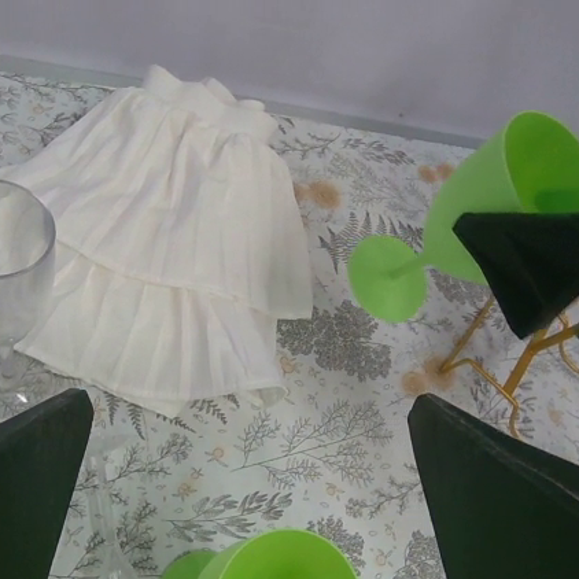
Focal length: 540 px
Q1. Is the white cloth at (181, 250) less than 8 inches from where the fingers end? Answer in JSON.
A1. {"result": false}

